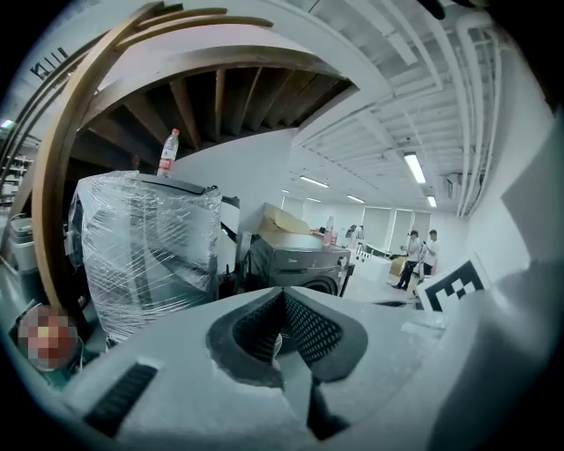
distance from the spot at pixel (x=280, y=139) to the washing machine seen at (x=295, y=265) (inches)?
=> Straight line: 80.4 inches.
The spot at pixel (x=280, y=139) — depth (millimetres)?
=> I'd estimate 1971 millimetres.
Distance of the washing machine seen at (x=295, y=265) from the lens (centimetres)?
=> Around 67.8 centimetres.
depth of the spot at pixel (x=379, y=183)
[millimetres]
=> 3663 millimetres.
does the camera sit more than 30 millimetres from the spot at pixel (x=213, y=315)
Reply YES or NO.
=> YES
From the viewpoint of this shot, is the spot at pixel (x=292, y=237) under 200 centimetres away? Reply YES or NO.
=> YES
